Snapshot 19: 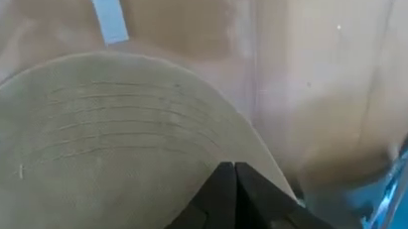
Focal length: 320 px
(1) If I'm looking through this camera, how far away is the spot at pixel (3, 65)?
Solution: 0.13 m
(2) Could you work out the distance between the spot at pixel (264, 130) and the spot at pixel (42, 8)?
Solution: 0.12 m
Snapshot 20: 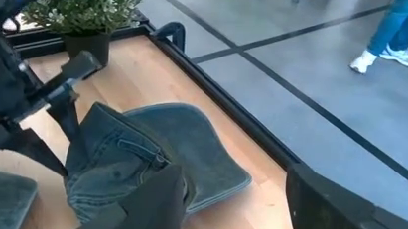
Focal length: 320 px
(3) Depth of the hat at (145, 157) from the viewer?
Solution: 0.42 m
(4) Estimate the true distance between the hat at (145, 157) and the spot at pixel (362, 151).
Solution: 1.71 m
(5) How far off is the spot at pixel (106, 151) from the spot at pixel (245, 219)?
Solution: 0.19 m
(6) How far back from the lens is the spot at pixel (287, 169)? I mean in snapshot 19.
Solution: 0.20 m
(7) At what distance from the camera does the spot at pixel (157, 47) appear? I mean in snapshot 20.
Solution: 0.68 m
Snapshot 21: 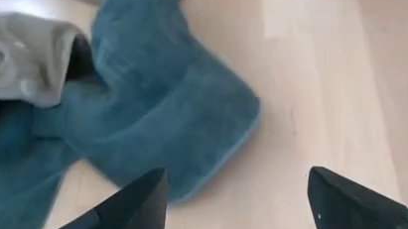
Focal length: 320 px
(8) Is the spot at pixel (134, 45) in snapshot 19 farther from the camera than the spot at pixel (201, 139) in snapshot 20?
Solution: no
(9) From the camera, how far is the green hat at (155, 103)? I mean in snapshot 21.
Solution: 0.28 m
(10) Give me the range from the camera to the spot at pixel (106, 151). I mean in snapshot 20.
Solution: 0.40 m
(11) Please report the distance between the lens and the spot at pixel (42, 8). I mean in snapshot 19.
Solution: 0.12 m
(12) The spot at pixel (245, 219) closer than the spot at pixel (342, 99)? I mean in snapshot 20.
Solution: yes
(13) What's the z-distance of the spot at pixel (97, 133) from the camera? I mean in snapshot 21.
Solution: 0.29 m
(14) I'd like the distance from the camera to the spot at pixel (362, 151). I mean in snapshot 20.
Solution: 1.82 m
